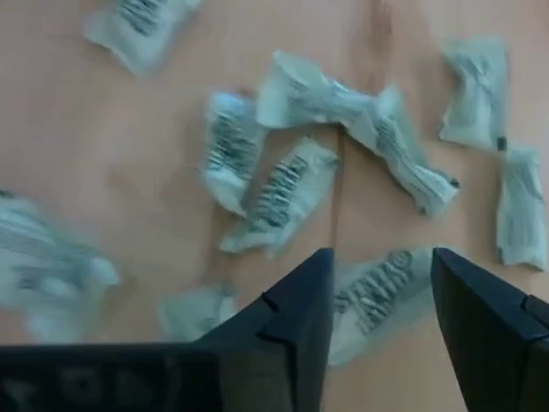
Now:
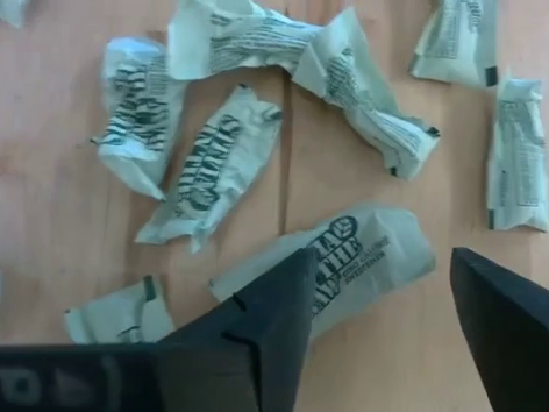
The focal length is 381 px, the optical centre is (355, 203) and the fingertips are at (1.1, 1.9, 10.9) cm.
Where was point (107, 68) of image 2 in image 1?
[209, 113]
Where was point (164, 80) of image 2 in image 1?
[254, 127]
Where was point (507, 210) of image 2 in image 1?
[513, 248]
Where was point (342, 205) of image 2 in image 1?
[381, 236]
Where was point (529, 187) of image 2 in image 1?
[531, 232]
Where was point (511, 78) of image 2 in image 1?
[516, 147]
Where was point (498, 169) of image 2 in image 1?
[506, 216]
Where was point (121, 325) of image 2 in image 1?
[203, 315]
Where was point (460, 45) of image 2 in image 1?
[477, 118]
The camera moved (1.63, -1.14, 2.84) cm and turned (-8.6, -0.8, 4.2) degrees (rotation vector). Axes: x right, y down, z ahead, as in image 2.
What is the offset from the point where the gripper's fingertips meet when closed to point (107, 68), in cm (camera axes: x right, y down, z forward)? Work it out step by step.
In image 1: (209, 113)
Lens distortion: small
With the camera's turn undone = (209, 113) rotated by (8.6, 0.8, -4.2) degrees = (200, 62)
Shift in x = 200 − 107 = 93 px
Pixels from centre = 200 − 355 = -155 px
Depth = (focal length × move right − pixels from centre × move ahead) / shift = (381 × 1.63 − (-155) × 2.84) / 93 = (621.03 − (-440.2)) / 93 = 1061.23 / 93 = 11.4 cm
Right of the camera = (x − centre x) × depth / focal length = (107 − 355) × 11.4 / 381 = -7.4 cm
Down from the camera = (y − centre y) × depth / focal length = (68 − 203) × 11.4 / 381 = -4.0 cm
Offset = (right, down, depth) − fingertips = (-7.4, -4.0, 11.4) − (1.1, 1.9, 10.9) = (-8.5, -5.9, 0.5) cm
If I closed now, would that point be between the fingertips? no
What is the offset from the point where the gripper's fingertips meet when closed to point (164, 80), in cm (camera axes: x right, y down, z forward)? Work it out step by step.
In image 1: (254, 127)
Lens distortion: small
With the camera's turn undone = (254, 127) rotated by (8.6, 0.8, -4.2) degrees = (248, 74)
Shift in x = 248 − 164 = 84 px
Pixels from centre = 248 − 355 = -107 px
Depth = (focal length × move right − pixels from centre × move ahead) / shift = (381 × 1.63 − (-107) × 2.84) / 84 = (621.03 − (-303.88)) / 84 = 924.91 / 84 = 11.0 cm
Right of the camera = (x − centre x) × depth / focal length = (164 − 355) × 11.0 / 381 = -5.5 cm
Down from the camera = (y − centre y) × depth / focal length = (80 − 203) × 11.0 / 381 = -3.6 cm
Offset = (right, down, depth) − fingertips = (-5.5, -3.6, 11.0) − (1.1, 1.9, 10.9) = (-6.6, -5.5, 0.1) cm
If I closed now, would that point be between the fingertips? no
